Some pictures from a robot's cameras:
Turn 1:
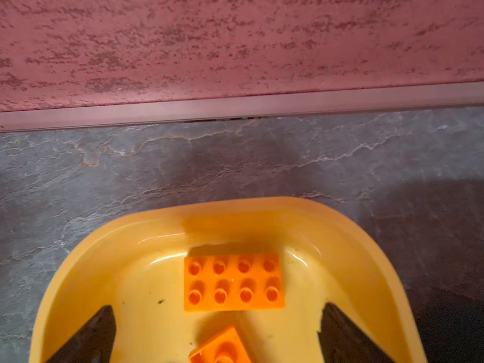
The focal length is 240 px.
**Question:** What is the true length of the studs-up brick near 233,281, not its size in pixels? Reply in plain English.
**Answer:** Roughly 6.3cm.

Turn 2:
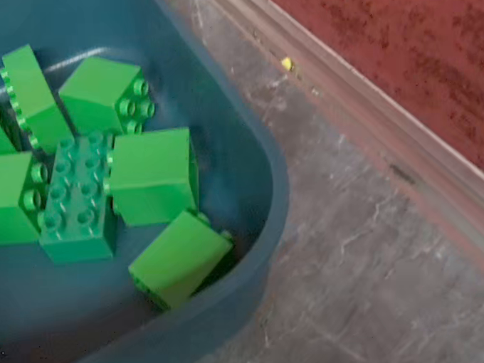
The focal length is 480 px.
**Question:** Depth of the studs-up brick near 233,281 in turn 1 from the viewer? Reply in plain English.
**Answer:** It's about 15.8cm away.

